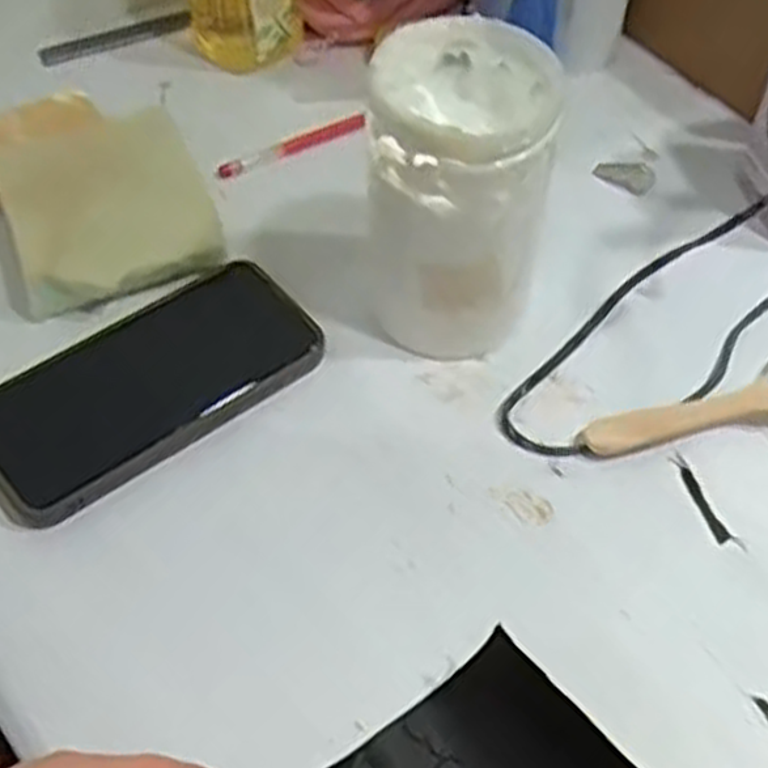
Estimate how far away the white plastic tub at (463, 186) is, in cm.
48.4
